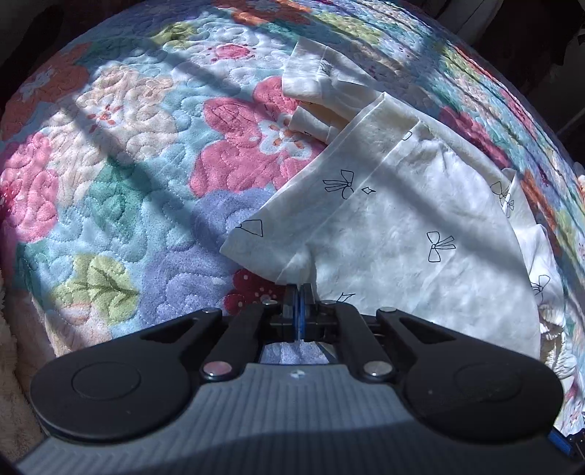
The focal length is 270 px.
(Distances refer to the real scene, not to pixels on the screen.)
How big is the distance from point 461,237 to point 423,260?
43 millimetres

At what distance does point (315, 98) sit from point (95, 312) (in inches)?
9.53

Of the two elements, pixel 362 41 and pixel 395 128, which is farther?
pixel 362 41

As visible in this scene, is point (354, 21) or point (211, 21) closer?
point (211, 21)

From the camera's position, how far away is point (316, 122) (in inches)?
8.98

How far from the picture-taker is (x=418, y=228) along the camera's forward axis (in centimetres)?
20.3

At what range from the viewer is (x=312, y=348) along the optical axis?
16.9 centimetres

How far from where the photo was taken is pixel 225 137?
0.220m

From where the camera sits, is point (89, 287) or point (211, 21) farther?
point (211, 21)

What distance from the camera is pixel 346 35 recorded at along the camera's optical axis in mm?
343

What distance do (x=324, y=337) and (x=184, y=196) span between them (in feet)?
0.483

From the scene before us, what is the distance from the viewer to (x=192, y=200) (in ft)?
0.625

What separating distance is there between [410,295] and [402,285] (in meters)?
0.011

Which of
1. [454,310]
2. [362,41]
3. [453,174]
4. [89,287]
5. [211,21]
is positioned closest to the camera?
[89,287]

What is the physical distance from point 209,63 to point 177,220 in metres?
0.187

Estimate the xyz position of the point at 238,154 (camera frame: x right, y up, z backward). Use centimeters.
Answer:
(-4.7, 5.9, -21.6)

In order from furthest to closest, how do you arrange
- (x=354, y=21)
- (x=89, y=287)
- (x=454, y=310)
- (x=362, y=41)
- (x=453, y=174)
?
(x=354, y=21) > (x=362, y=41) > (x=453, y=174) > (x=454, y=310) > (x=89, y=287)

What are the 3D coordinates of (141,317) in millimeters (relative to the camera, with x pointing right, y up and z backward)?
(-100, -60, -150)

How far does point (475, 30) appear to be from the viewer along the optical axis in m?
0.666

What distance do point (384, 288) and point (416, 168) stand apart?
4.06 inches

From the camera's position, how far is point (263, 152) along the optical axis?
0.724 ft

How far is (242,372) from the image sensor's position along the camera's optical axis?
6.1 centimetres

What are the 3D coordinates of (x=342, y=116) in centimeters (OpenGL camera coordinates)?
(4.2, 9.9, -23.0)
